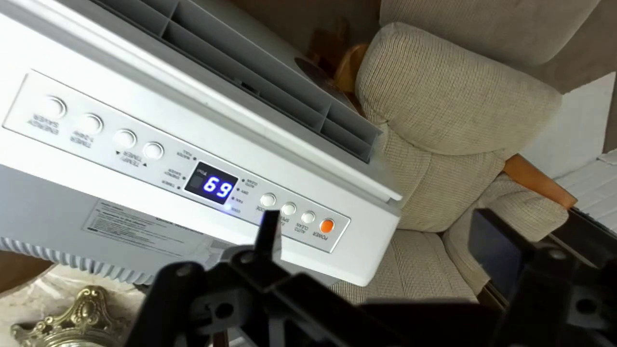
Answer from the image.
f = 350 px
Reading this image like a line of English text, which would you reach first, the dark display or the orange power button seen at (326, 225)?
The dark display.
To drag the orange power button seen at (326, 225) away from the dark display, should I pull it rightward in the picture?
Yes.
